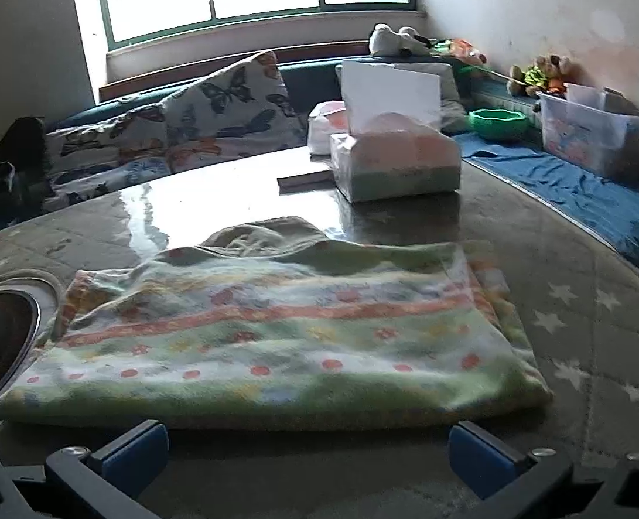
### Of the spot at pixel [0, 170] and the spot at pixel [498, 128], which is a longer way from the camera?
the spot at pixel [498, 128]

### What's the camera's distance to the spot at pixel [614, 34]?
1.30 m

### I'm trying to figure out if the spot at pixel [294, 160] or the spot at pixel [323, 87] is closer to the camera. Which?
the spot at pixel [294, 160]

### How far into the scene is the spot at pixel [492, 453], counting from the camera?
0.09 m

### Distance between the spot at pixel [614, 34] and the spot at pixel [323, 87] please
1.37 m

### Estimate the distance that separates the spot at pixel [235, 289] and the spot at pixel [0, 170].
1.61 m

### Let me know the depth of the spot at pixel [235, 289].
0.27 m

